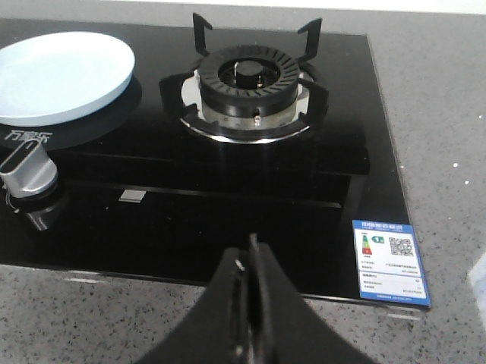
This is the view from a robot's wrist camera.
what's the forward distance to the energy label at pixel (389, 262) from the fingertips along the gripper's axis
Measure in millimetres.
133 mm
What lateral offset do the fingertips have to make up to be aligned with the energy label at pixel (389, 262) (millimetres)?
right: 103 mm
